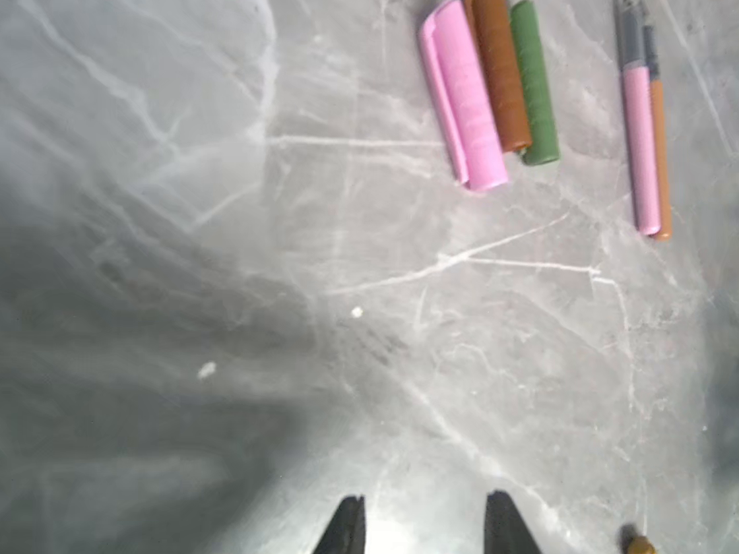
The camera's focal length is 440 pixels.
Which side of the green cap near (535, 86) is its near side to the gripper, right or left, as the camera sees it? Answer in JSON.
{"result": "left"}

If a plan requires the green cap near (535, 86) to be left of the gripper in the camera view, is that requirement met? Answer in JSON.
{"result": "no"}

